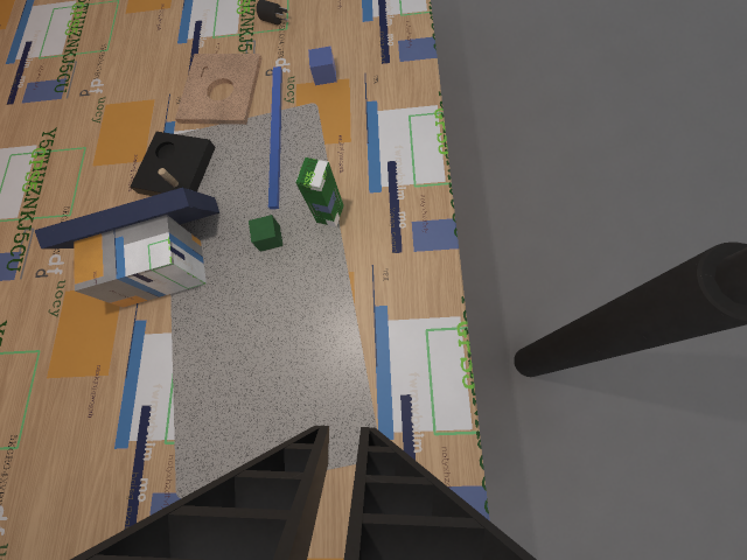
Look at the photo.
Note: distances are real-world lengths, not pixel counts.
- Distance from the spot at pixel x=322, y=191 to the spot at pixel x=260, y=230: 10.6 centimetres
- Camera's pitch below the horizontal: 71 deg
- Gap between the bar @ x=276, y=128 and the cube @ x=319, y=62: 4.9 centimetres
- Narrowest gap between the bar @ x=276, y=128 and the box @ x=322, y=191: 5.7 centimetres
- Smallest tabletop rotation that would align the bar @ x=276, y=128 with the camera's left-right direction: 87 deg
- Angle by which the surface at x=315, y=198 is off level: 90 deg
